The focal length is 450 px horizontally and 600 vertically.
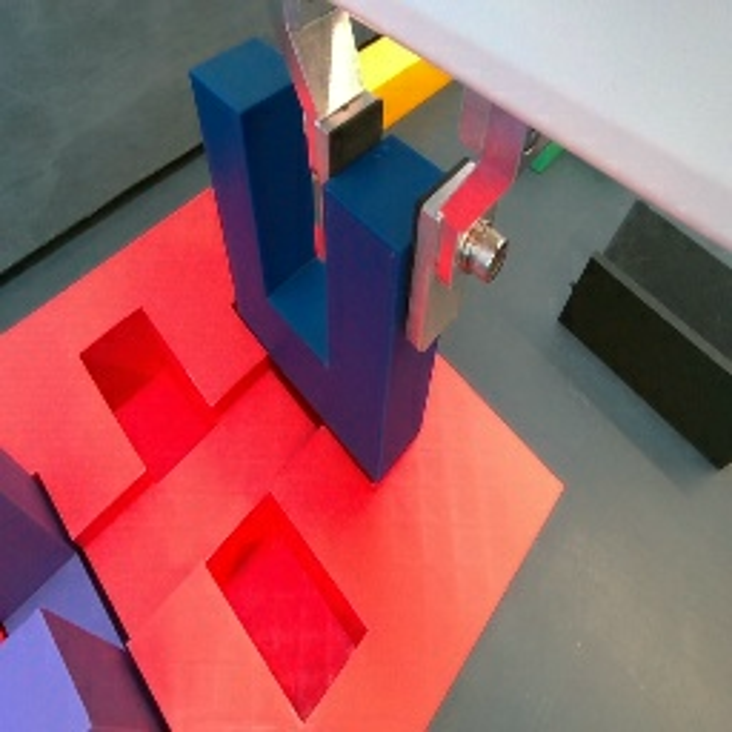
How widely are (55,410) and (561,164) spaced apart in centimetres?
39.8

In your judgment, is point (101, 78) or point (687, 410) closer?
point (687, 410)

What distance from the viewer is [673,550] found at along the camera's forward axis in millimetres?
251

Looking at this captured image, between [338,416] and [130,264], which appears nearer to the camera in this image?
[338,416]

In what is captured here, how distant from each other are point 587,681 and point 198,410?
8.81 inches

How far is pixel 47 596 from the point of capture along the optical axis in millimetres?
180

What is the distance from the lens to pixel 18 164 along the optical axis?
0.290 meters

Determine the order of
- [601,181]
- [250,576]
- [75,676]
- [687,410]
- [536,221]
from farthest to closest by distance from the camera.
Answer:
[601,181], [536,221], [687,410], [250,576], [75,676]

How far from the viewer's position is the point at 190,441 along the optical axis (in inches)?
9.73

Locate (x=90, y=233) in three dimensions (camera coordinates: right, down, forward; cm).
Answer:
(-19.3, -7.4, 32.0)

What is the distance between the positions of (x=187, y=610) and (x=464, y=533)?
0.115 m

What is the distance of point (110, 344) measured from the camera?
0.228m

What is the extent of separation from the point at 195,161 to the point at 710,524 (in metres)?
0.401

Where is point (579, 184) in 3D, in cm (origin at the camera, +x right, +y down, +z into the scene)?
(19.0, -11.9, 38.0)

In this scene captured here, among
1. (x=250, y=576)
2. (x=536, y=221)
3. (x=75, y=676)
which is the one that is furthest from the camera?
(x=536, y=221)

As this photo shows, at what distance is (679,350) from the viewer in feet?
0.851

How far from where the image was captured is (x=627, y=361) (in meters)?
0.288

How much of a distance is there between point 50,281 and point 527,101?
330 mm

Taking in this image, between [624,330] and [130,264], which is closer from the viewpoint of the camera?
[130,264]

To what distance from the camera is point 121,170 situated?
1.067ft

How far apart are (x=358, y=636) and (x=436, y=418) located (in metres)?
0.081

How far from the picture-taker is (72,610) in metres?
0.179

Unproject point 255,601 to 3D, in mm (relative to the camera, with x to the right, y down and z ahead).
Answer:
(-49, 85, 216)
